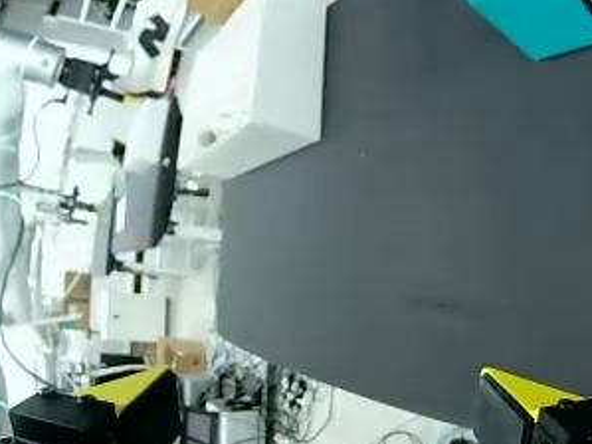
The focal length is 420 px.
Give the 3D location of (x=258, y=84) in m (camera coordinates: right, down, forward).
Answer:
(-0.064, -0.225, 0.662)

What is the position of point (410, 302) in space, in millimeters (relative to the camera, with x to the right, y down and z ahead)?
(143, 101, 506)

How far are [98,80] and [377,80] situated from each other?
0.573m

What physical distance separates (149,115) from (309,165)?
1.413 meters

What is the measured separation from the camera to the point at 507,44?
1.382 ft

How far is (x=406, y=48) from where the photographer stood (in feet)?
1.868

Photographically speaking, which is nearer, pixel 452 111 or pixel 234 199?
pixel 452 111

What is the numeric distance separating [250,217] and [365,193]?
36.9cm

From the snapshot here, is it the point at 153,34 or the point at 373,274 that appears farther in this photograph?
the point at 153,34

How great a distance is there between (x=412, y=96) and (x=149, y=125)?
63.37 inches

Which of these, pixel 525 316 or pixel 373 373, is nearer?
pixel 525 316

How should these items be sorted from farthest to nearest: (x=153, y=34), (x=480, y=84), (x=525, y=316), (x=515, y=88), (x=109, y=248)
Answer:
(x=109, y=248) > (x=153, y=34) > (x=480, y=84) > (x=515, y=88) > (x=525, y=316)

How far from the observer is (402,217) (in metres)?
0.540

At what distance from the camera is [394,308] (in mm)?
529

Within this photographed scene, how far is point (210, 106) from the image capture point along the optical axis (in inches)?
38.43

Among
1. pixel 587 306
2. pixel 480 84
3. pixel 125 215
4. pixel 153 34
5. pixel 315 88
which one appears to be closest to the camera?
pixel 587 306

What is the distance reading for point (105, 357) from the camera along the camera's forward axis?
430.6 centimetres

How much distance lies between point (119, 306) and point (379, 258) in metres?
3.705

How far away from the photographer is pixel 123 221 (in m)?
2.363

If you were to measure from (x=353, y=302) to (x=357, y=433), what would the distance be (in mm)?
1262

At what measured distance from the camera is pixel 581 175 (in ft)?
1.107

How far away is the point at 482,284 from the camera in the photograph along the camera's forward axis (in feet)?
1.386

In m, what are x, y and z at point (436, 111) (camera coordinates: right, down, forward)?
(0.180, -0.143, 0.509)
